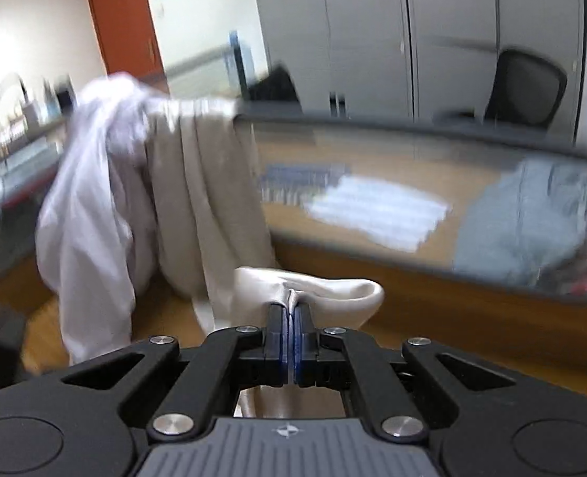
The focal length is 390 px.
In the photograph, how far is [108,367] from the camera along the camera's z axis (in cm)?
7.1

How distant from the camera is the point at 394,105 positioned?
1.853m

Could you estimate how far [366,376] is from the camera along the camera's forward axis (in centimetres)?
7.2

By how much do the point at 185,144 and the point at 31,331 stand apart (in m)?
0.528

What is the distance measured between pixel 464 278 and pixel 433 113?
5.004ft

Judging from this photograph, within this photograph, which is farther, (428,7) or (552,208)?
(428,7)

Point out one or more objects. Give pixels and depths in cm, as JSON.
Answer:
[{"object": "office chair", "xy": [525, 91], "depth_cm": 124.6}, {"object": "wooden back wall", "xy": [483, 311], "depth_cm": 49.2}]

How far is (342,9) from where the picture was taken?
5.523ft

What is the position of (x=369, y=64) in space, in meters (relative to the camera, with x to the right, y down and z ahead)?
(0.381, -0.861, 1.792)

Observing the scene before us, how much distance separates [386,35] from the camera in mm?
1653

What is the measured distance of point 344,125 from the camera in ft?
1.379

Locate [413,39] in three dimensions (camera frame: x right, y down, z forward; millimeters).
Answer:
(567, -923, 1597)

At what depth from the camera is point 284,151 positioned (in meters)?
0.487

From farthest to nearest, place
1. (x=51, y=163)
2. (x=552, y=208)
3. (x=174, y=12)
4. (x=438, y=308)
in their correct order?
(x=174, y=12)
(x=51, y=163)
(x=438, y=308)
(x=552, y=208)

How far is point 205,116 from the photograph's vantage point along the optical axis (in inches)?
20.35

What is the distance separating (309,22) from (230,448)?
210.7 cm

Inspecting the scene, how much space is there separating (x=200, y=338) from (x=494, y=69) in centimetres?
164.0

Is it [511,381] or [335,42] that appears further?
[335,42]
